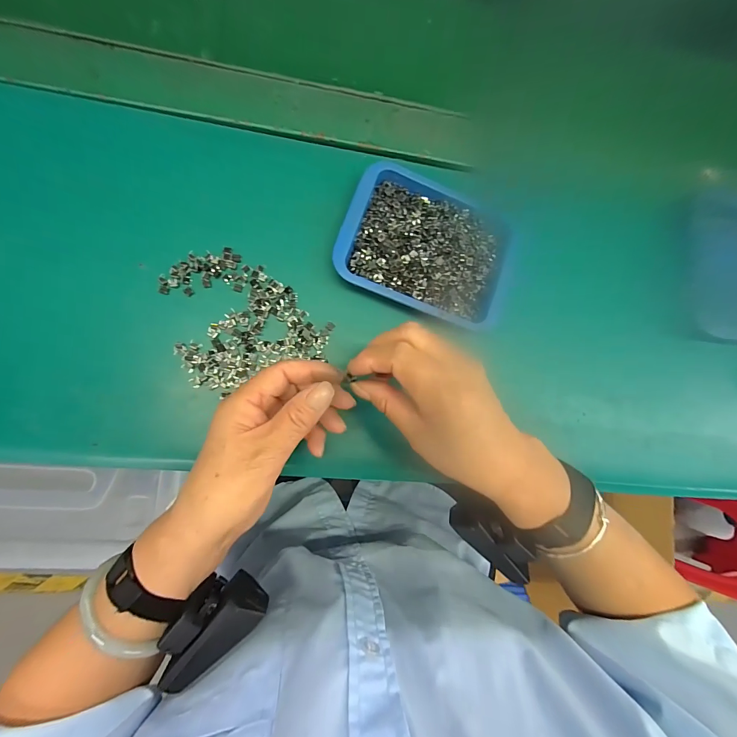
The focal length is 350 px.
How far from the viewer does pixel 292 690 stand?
187 mm

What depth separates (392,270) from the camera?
1.004 ft

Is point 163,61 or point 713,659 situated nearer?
point 713,659

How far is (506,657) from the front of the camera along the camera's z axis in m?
0.220

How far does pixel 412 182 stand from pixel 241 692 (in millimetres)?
393

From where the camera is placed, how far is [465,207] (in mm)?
328

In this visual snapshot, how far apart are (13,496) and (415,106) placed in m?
1.111

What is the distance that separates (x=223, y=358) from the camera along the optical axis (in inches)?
11.47

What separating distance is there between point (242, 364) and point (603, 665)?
322mm

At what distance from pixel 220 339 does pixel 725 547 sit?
5.360 ft

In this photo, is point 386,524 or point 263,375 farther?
point 386,524

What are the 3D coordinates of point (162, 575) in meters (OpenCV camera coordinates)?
(-0.122, 0.123, 0.207)

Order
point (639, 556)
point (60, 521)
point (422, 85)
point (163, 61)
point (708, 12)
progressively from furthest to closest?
1. point (60, 521)
2. point (708, 12)
3. point (422, 85)
4. point (163, 61)
5. point (639, 556)

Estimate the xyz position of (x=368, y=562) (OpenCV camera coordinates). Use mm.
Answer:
(0, 174, 313)

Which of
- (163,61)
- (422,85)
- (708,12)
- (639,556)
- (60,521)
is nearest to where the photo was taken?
(639,556)

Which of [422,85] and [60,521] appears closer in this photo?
[422,85]

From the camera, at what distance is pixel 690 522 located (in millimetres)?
1224

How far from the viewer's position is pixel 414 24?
359 millimetres

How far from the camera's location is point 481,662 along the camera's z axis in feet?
0.704

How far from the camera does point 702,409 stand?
37.7 cm

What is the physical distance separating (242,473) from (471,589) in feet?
0.698

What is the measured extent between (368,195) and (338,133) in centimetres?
7.5

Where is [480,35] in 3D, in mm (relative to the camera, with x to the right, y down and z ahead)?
(115, -342, 358)
